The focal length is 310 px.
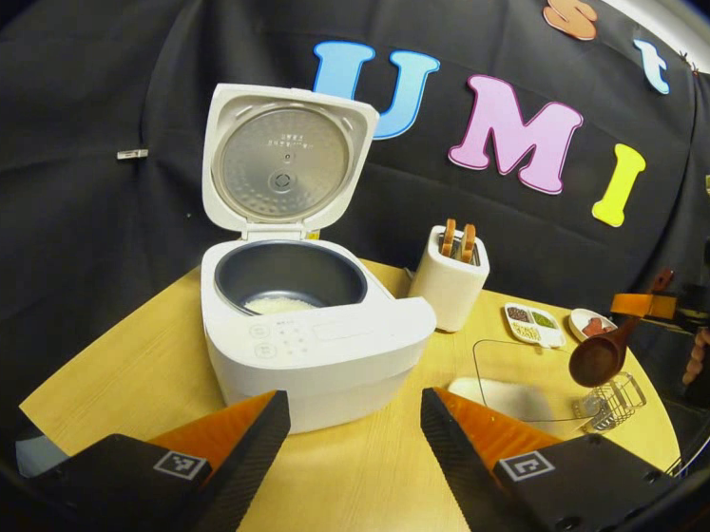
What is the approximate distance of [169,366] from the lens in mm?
344

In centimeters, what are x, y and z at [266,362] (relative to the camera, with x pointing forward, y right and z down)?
(20.7, -6.5, 8.1)

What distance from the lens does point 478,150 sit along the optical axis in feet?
2.21

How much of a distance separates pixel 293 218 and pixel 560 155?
718 mm

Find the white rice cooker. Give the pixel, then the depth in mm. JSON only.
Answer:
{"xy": [313, 346], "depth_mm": 229}

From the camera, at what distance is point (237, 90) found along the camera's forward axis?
291 millimetres

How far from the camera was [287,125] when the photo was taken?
14.18 inches

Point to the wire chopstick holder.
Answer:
(609,400)

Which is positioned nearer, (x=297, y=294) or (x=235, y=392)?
(x=235, y=392)

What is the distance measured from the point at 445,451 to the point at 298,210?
1.389 feet

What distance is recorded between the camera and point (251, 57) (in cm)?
59.9

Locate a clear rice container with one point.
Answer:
[512,384]

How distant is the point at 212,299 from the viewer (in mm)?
306

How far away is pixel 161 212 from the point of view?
0.76 metres

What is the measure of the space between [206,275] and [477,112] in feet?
2.38

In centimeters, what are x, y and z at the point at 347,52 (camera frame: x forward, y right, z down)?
(59.6, -2.0, -61.6)

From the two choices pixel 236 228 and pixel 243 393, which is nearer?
pixel 243 393

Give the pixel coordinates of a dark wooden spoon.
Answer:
(600, 357)

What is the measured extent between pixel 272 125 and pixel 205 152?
0.10 m

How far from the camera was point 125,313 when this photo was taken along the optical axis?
0.77m

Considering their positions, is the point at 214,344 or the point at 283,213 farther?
the point at 283,213
